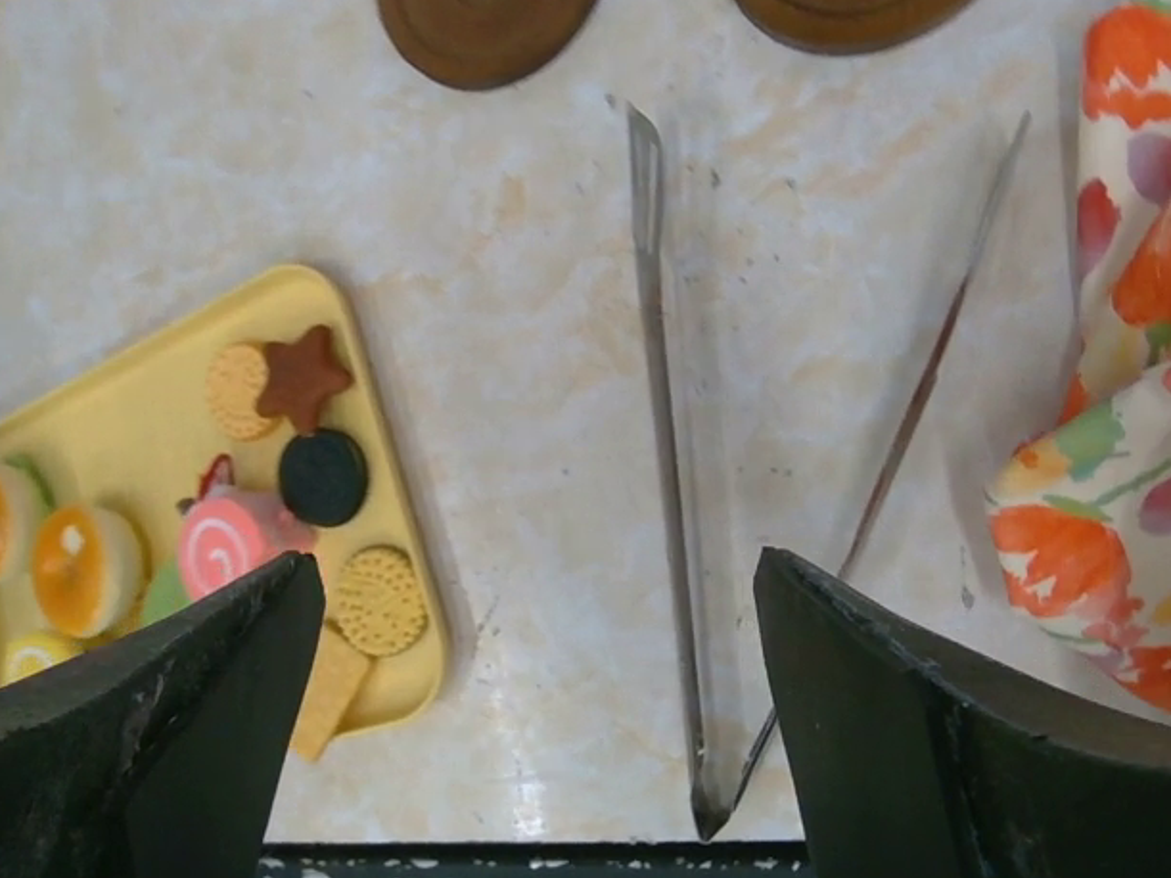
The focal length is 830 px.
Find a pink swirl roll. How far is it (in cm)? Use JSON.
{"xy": [238, 531], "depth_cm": 37.5}
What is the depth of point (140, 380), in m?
0.443
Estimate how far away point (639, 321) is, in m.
0.337
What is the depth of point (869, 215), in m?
0.302
